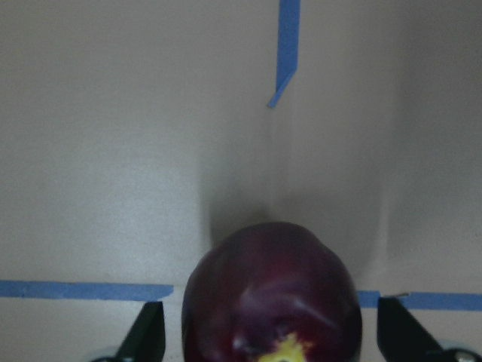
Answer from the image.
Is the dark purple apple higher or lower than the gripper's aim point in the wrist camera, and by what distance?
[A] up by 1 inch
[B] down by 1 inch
[A] up by 1 inch
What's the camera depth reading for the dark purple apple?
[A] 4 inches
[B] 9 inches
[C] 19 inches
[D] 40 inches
[A] 4 inches
